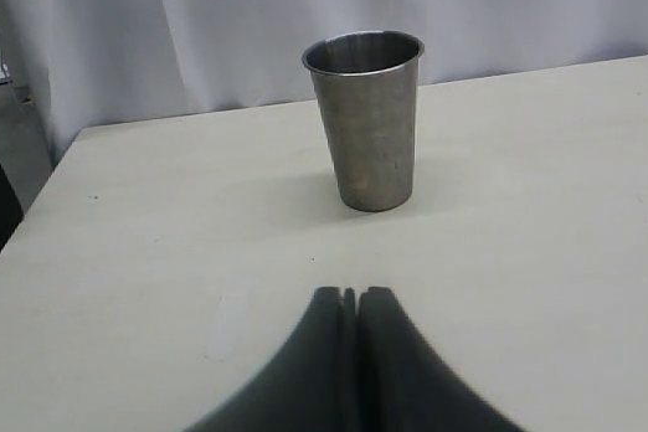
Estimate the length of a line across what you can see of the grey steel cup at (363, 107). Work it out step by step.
Actual size ≈ 13.9 cm
Edge pixels: (363, 32), (363, 210)
Apparent size = 210 - 32 = 178 px
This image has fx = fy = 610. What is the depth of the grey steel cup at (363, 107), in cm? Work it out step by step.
Distance = focal length * actual size / apparent size = 610 * 13.9 / 178 = 47.6 cm
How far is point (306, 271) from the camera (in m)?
0.429
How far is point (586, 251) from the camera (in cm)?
41.4
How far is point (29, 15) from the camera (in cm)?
58.7
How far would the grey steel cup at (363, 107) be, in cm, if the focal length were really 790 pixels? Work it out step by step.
Distance = focal length * actual size / apparent size = 790 * 13.9 / 178 = 61.7 cm
